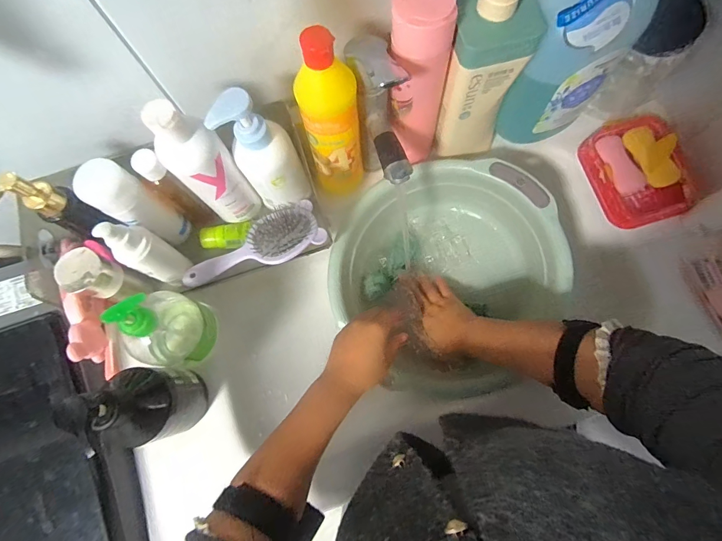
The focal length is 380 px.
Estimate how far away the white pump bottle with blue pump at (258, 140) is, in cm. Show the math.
Endpoints: (219, 94), (300, 201)
Physical size ≈ 14.9 cm
Size in the image = sqrt((300 - 219)^2 + (201 - 94)^2) = 134 px
Distance = focal length * physical size / size in the image = 380 * 14.9 / 134 = 42.3 cm
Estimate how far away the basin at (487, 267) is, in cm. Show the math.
Endpoints: (327, 278), (574, 278)
Physical size ≈ 33.3 cm
Size in the image = 574 - 327 = 247 px
Distance = focal length * physical size / size in the image = 380 * 33.3 / 247 = 51.2 cm
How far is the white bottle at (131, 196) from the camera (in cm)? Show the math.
Endpoints: (77, 170), (190, 231)
Physical size ≈ 15.0 cm
Size in the image = sqrt((190 - 77)^2 + (231 - 170)^2) = 128 px
Distance = focal length * physical size / size in the image = 380 * 15.0 / 128 = 44.5 cm
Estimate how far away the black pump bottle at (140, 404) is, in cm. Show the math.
Endpoints: (57, 427), (202, 378)
Physical size ≈ 15.4 cm
Size in the image = sqrt((202 - 57)^2 + (427 - 378)^2) = 153 px
Distance = focal length * physical size / size in the image = 380 * 15.4 / 153 = 38.2 cm
